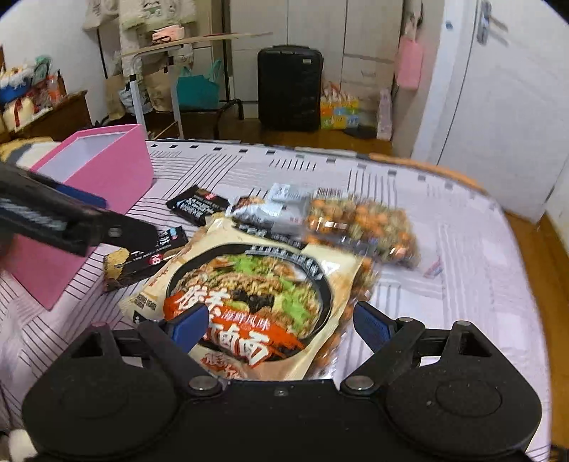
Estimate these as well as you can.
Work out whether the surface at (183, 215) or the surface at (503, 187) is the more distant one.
the surface at (503, 187)
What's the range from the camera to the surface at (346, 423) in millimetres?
43mm
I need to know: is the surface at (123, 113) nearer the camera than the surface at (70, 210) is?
nope
